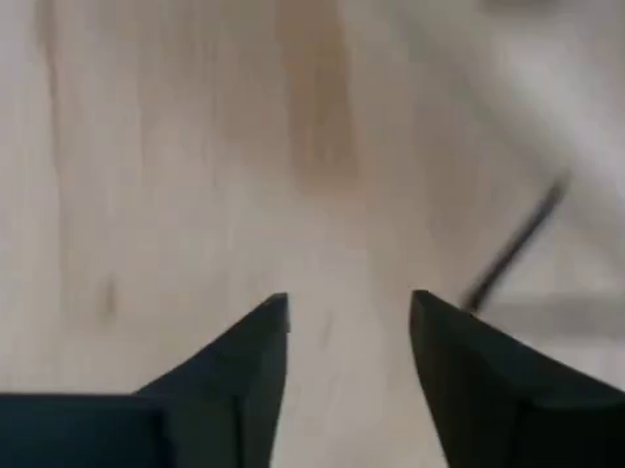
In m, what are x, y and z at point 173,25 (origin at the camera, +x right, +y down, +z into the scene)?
(-0.093, -0.140, 0.282)

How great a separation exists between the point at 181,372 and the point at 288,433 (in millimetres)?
210

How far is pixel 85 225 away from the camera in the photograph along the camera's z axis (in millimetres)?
244

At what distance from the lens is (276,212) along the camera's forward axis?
0.904 ft

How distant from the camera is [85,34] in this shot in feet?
0.87

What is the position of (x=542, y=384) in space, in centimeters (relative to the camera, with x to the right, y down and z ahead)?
(3.3, 2.2, 6.2)

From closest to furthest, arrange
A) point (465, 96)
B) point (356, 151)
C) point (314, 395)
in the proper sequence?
point (314, 395) → point (356, 151) → point (465, 96)

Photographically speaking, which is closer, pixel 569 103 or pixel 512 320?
pixel 512 320

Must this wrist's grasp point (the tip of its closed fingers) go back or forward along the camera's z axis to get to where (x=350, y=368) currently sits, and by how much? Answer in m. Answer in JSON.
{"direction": "forward", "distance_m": 0.160}

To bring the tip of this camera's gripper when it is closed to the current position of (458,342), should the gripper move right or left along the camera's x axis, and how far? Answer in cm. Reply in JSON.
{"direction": "right", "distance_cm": 1.8}

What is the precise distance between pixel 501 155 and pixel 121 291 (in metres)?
0.29

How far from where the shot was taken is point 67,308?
0.764 feet

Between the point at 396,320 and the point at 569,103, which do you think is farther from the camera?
the point at 569,103

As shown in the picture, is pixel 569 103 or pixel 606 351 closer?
pixel 606 351

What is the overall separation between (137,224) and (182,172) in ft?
0.14

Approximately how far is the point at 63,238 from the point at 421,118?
0.836 feet

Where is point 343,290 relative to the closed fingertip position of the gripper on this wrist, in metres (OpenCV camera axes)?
(0.011, 0.018, 0.168)

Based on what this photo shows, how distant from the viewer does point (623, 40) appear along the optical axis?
0.40 metres

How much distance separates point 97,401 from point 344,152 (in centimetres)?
27.4

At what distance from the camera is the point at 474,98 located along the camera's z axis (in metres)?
0.34

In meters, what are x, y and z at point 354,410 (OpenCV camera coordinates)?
(0.026, 0.111, 0.264)

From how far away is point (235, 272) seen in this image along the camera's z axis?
26.1cm

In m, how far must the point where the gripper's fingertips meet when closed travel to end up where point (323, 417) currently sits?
0.18

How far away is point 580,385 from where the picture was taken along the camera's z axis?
0.201 ft

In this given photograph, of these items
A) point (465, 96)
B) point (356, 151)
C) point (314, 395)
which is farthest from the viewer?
point (465, 96)

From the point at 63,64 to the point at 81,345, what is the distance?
0.17 meters

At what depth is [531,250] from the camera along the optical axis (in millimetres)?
323
